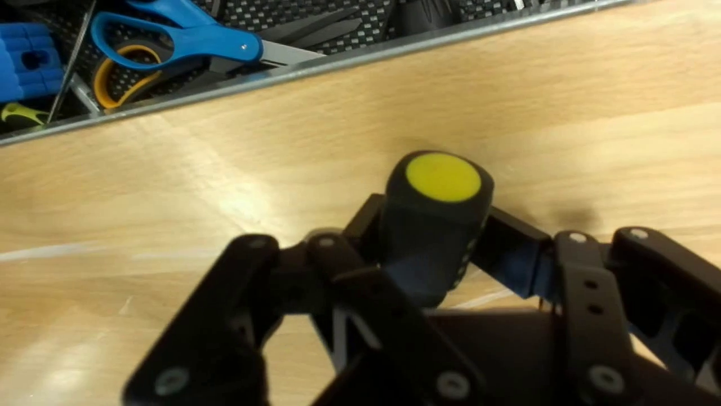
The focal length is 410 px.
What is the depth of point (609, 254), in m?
0.119
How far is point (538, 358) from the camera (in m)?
0.081
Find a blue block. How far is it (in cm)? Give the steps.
Pixel: (19, 73)
Opposite edges: (32, 22), (32, 98)
Size in pixels = 98 − 22 = 76 px
True size ≈ 5.1 cm
Distance = focal length × true size ÷ size in pixels = 410 × 5.1 ÷ 76 = 27.5 cm
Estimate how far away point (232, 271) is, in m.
0.103
